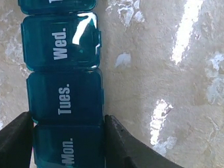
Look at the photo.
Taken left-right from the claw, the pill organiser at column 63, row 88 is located 0.002 metres left.
